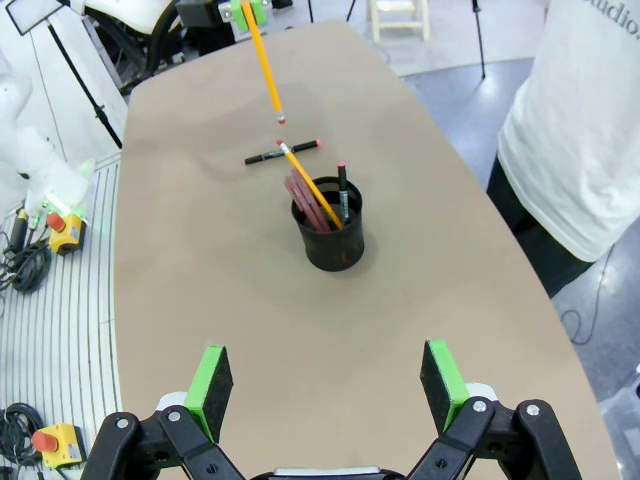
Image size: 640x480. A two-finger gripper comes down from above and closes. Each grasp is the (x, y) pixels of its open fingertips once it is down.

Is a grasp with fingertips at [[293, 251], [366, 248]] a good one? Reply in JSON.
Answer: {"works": false, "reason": "slips"}

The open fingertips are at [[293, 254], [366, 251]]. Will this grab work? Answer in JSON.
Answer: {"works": false, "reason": "slips"}

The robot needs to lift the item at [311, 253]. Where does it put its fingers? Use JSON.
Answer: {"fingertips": [[295, 239], [366, 239]]}

